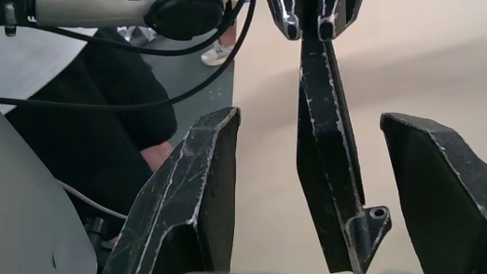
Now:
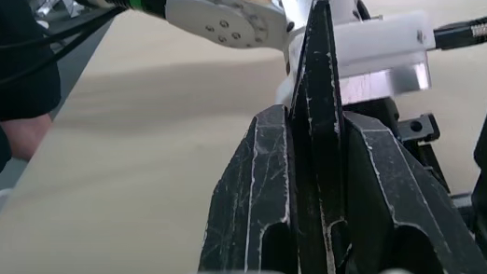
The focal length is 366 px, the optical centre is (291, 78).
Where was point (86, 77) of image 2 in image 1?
hidden
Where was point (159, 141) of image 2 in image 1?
hidden
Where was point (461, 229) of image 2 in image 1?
on the gripper
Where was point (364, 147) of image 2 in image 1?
on the gripper
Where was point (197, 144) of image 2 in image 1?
hidden
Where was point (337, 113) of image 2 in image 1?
on the gripper
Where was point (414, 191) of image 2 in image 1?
on the gripper
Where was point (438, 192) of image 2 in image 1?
on the gripper
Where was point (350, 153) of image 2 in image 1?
on the gripper
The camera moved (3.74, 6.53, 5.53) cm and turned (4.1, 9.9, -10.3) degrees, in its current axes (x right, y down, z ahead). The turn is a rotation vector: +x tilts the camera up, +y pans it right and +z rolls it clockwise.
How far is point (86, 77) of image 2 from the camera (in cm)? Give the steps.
Match in image 1: hidden, so can't triangulate
Depth ~ 31.6 cm
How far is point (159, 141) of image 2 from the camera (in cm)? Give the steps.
Match in image 1: hidden, so can't triangulate
Depth ~ 25.3 cm
